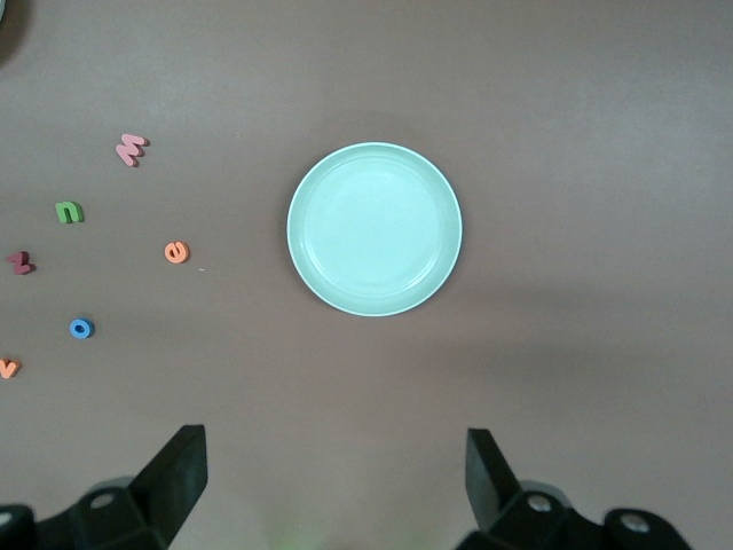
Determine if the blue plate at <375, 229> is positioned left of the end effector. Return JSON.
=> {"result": false}
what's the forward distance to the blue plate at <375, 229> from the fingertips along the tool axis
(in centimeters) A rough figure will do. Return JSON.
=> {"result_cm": 37}
